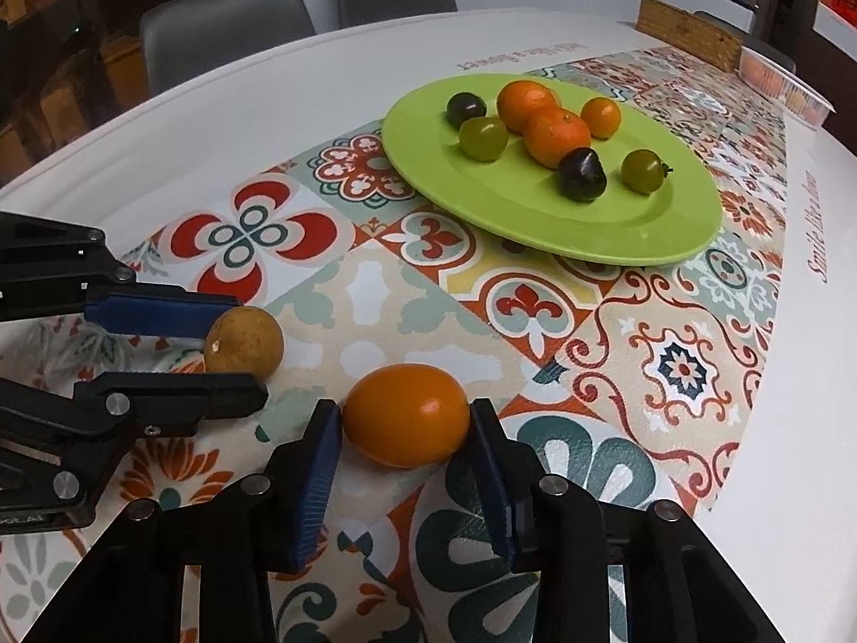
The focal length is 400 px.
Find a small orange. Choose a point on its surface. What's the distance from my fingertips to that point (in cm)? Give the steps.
Where the fingertips would meet: at (407, 411), depth ≈ 12.9 cm
Small orange: at (406, 415), depth ≈ 10.2 cm
Ahead = object depth - fingertip depth = 10.2 - 12.9 = -2.7 cm
Right of the fingertips ≈ 0.0 cm
Down from the fingertips ≈ -0.7 cm
Distance = sqrt(ahead^2 + right^2 + down^2) = sqrt((-2.7)^2 + 0.0^2 + (-0.7)^2) = 2.8 cm
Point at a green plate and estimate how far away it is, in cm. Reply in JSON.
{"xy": [511, 195], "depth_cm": 20.1}
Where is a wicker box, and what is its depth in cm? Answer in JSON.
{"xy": [661, 21], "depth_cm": 59.4}
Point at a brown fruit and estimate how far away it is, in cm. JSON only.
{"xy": [244, 339], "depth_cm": 11.7}
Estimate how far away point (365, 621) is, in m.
0.09
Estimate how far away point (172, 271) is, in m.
0.18
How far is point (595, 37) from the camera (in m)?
0.52
